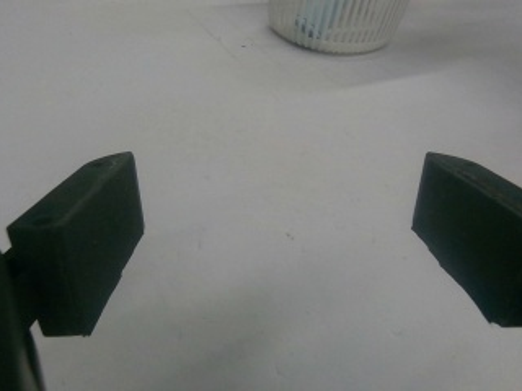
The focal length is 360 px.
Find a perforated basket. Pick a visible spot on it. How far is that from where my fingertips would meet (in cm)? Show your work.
Where the fingertips would meet: pixel (276, 180), depth ~ 10.8 cm
Perforated basket: pixel (333, 26), depth ~ 29.3 cm
Forward = object depth - fingertip depth = 29.3 - 10.8 = 18.5 cm
Right of the fingertips ~ 5.5 cm
Down from the fingertips ~ -13.6 cm
Total distance = sqrt(forward**2 + right**2 + down**2) = sqrt(18.5**2 + 5.5**2 + (-13.6)**2) = 23.6 cm
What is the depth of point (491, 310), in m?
0.078
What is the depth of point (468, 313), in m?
0.155
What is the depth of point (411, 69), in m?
0.319
